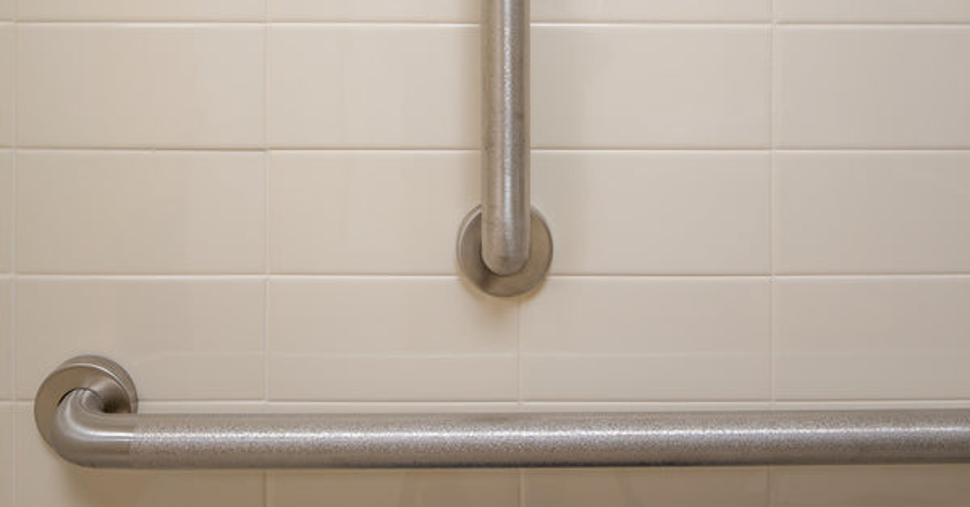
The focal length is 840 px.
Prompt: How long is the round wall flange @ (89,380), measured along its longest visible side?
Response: 7.8 cm.

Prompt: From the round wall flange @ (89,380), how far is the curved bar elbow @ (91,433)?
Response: 6.6 cm.

